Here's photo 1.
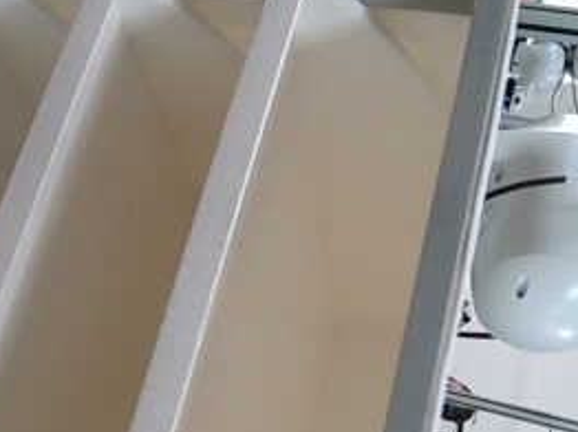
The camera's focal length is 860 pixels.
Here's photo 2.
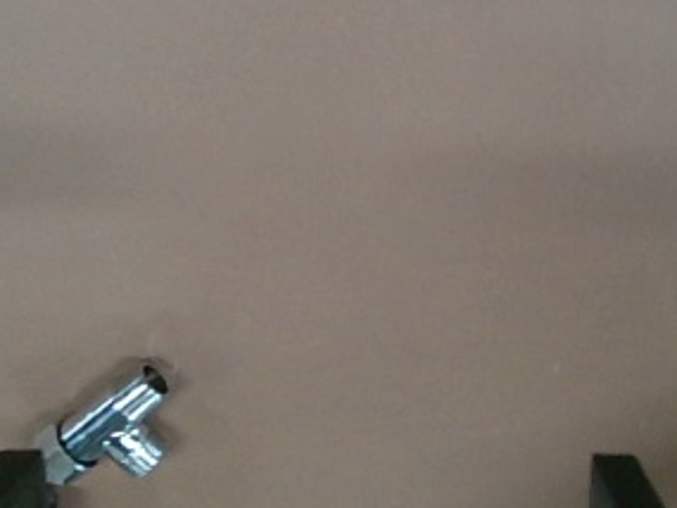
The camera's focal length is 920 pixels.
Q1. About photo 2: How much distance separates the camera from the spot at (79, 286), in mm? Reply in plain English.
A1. Looks like 381 millimetres.

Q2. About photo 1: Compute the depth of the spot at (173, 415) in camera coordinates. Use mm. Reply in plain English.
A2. I'd say 225 millimetres.

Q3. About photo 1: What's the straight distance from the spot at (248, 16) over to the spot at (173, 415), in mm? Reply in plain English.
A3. Roughly 150 millimetres in a straight line.

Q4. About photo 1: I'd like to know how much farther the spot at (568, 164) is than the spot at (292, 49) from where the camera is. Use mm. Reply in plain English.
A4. That's about 417 millimetres.

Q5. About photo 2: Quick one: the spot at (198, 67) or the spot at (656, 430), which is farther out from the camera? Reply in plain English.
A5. The farther one is the spot at (656, 430).

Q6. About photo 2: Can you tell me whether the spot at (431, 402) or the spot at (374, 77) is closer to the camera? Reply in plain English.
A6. That's the spot at (374, 77).

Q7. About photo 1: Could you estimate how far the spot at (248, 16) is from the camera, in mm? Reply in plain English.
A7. Maybe 308 millimetres.

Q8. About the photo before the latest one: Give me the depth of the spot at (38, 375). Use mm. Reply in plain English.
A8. It's about 254 millimetres away.

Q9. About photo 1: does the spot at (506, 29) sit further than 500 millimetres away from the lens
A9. Nope

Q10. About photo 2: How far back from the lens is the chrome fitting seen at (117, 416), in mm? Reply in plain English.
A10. Roughly 384 millimetres from the viewpoint.

